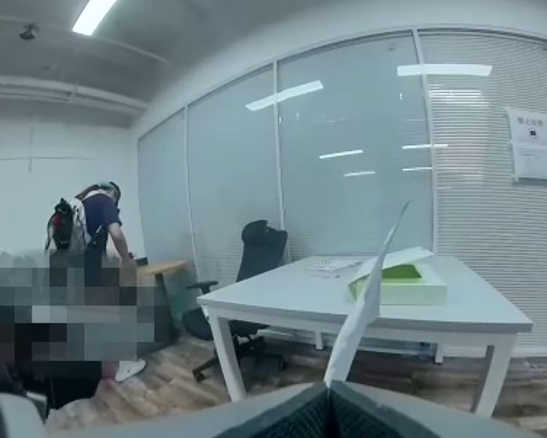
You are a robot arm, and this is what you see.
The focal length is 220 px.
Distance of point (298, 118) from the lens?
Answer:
around 1.70 m
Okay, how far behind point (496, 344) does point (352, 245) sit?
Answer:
around 1.17 m
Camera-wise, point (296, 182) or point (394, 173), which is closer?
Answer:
point (394, 173)
